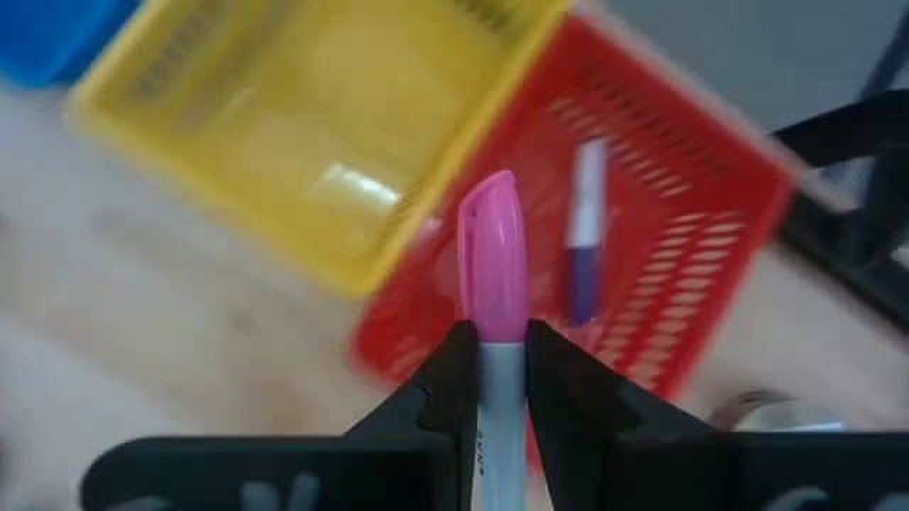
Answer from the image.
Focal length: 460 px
left or right of the gripper, the red bin at (668, 242)? right
if the hand moves 49 millimeters straight ahead, does it still fall short of the yellow bin at (320, 129)
(Y/N) Y
Report the horizontal and vertical correction that brings the gripper in line with the pink-capped marker at (493, 263). 2 millimeters to the left / 18 millimeters up
Based on this wrist cam shot, is the yellow bin at (320, 129) left of where the TCP is now? (Y/N) Y
Is the red bin at (668, 242) beyond where the jaws end up after a 50 millimeters advance along their pointing direction? (Y/N) Y
